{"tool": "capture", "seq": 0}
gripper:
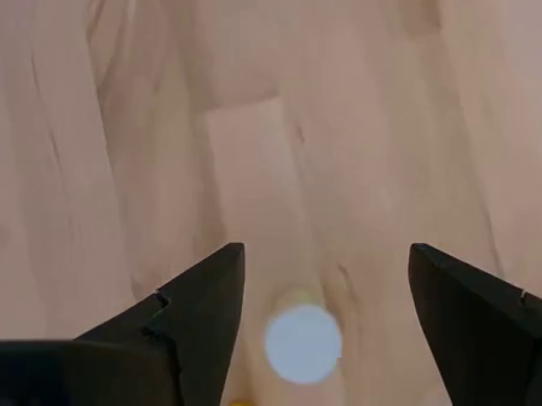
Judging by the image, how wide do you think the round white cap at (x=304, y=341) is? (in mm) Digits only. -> 26
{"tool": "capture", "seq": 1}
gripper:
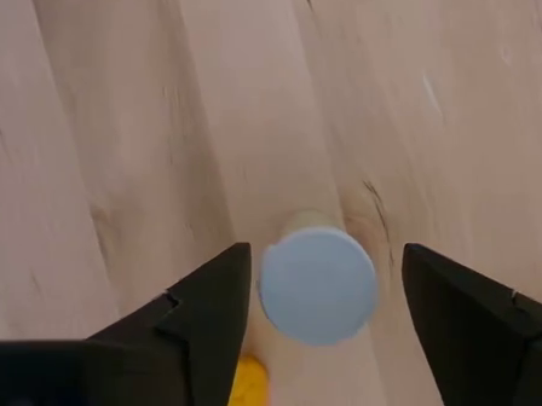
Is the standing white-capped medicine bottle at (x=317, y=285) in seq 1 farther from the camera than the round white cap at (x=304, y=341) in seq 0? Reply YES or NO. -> NO.
